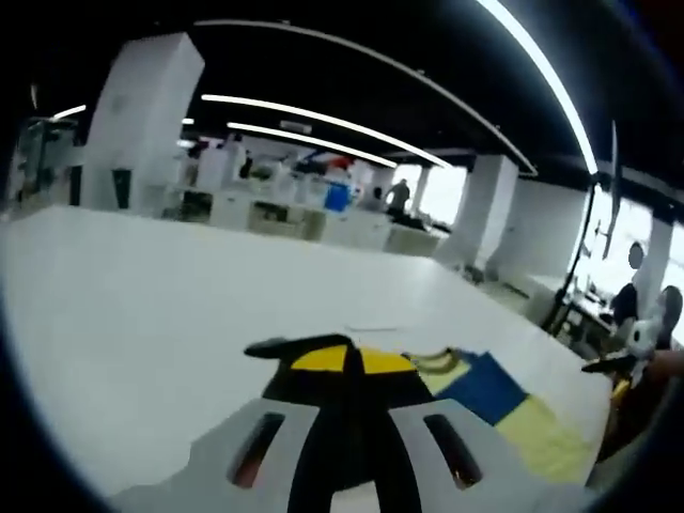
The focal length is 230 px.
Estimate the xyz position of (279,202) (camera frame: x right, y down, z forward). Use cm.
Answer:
(-71.3, -50.0, 216.7)

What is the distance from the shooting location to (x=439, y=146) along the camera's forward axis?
472.7 cm

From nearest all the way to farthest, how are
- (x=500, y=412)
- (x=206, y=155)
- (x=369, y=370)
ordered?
(x=369, y=370)
(x=500, y=412)
(x=206, y=155)

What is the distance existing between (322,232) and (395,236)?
1.086 metres

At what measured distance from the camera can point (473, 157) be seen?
432.8 cm

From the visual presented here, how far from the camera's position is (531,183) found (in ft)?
11.891

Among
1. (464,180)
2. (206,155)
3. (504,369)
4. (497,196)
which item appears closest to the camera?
(504,369)

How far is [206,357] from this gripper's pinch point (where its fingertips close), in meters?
0.270

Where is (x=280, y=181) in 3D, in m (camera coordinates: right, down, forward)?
(-0.700, -0.712, 2.123)

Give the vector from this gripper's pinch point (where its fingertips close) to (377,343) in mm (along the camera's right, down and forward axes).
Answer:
(55, 127, 292)

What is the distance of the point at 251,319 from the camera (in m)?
0.386

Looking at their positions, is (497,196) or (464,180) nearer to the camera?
(497,196)

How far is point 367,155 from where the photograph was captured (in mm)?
5723

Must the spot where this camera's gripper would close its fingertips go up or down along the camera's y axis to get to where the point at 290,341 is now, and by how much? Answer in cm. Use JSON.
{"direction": "down", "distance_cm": 10.3}

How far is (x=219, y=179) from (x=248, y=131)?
14.084 feet

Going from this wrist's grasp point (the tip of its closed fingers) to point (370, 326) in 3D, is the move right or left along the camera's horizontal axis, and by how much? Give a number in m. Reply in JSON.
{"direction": "right", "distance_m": 0.045}

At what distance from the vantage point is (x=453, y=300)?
730 millimetres

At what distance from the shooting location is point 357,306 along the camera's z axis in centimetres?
54.8

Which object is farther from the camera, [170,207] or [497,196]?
[497,196]

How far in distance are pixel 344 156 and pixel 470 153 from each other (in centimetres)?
323.2

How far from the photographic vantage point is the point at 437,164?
538.8cm

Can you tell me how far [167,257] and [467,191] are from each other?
4.986m

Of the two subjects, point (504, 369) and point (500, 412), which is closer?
point (500, 412)

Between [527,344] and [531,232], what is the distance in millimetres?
4484

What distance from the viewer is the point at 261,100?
369.6cm

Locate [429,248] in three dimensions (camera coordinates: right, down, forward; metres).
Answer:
(1.038, -0.053, 2.890)

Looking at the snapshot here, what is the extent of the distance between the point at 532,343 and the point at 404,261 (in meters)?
0.707
